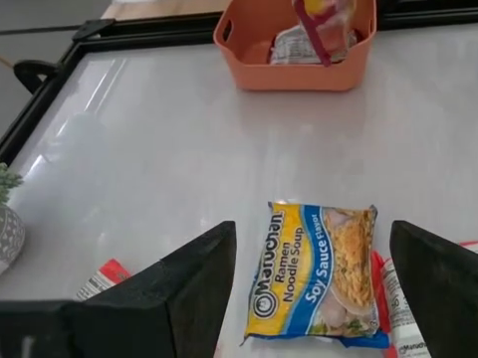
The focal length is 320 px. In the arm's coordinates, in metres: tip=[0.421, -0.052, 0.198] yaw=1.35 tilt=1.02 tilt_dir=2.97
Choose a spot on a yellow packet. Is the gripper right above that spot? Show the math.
Yellow packet: at (314, 267)
Spot straight below the gripper: (321, 353)
Error right in the image ≈ -0.002 m
Error up in the image ≈ 0.061 m
Image right, in the arm's axes = (cos(yaw), sin(yaw)) = (cos(1.35), sin(1.35)) = (0.219, 0.976)
Image up, in the arm's axes = (-sin(yaw), cos(yaw)) = (-0.976, 0.219)
Move = error right × image right + error up × image up = -0.002 × (0.219, 0.976) + 0.061 × (-0.976, 0.219) = (-0.060, 0.011) m
Goal = tip + move = (0.421, -0.052) + (-0.060, 0.011) = (0.361, -0.041) m
Distance to move = √((-0.060)² + 0.011²) = 0.061 m
Lined up (within 0.02 m)? 0.061 ≥ 0.02, so no
